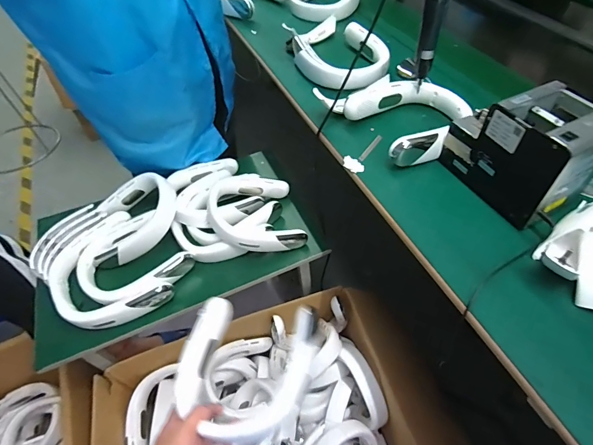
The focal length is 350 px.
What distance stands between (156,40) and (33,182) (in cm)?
158.3

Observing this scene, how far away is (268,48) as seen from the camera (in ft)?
3.020

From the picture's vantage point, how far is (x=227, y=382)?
934mm

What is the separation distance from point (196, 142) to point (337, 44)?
44.4cm

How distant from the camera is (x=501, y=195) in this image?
49.1cm

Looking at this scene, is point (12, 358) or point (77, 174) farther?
point (77, 174)

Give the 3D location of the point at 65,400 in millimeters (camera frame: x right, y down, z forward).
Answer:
(-519, 404, 866)

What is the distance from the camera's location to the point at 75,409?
0.858m

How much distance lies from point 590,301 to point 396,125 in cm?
43.2

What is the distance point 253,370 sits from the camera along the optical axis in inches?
36.62

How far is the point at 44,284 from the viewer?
79.1 cm

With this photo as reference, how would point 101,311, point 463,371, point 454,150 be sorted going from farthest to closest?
point 463,371 > point 101,311 > point 454,150

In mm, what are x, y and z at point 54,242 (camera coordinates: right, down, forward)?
(-519, 44, 829)

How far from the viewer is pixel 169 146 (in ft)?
2.805

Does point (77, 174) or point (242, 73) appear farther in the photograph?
point (77, 174)

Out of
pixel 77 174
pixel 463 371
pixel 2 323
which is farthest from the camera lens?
pixel 77 174

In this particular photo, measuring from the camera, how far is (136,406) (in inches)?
33.56

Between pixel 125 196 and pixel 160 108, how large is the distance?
235 millimetres

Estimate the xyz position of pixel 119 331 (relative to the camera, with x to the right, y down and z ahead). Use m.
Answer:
(-0.341, 0.214, 0.733)

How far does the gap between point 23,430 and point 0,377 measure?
0.504 feet

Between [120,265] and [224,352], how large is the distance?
0.310 metres

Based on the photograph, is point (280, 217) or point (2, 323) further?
point (2, 323)

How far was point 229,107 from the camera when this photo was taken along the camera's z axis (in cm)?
95.2
